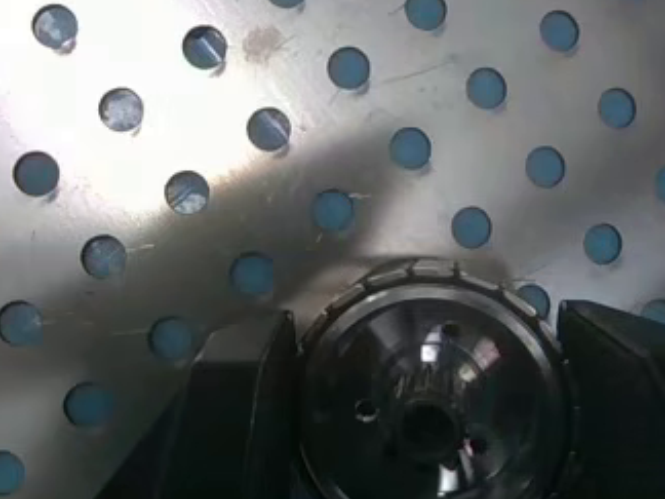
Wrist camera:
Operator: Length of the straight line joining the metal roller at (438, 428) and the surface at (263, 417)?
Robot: 2.4 centimeters
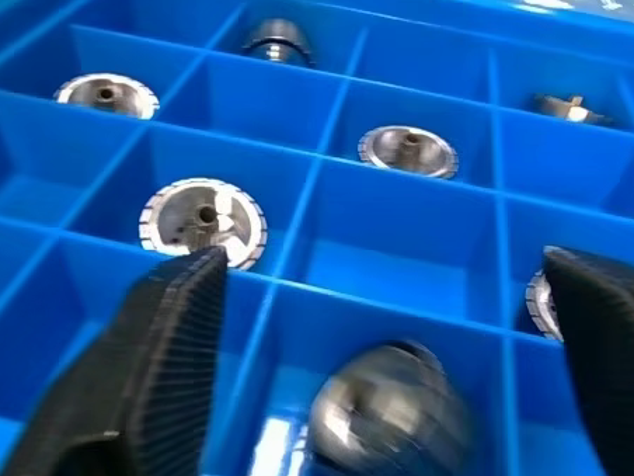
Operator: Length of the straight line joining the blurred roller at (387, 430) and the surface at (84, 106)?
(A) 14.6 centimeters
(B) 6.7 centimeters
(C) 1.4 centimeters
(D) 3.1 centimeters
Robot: A
